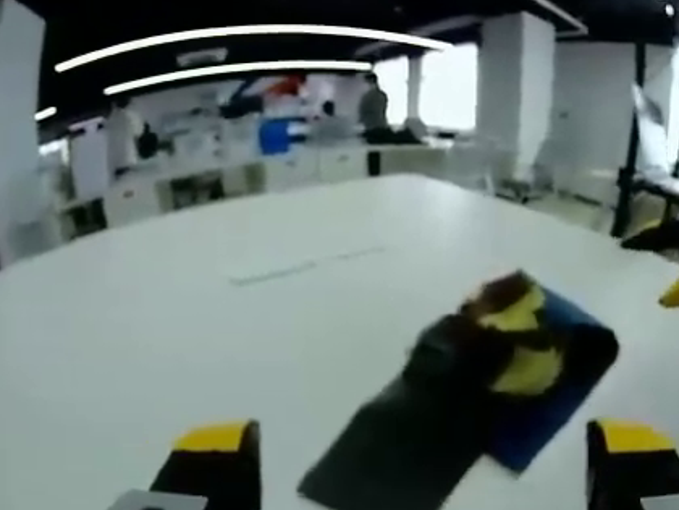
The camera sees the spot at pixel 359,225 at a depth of 70 cm.
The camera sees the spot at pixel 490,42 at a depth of 365 cm.
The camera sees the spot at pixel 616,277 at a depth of 42 cm.
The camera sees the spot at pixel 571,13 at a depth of 293 cm.
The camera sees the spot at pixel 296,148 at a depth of 241 cm.
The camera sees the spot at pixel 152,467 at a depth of 20 cm.
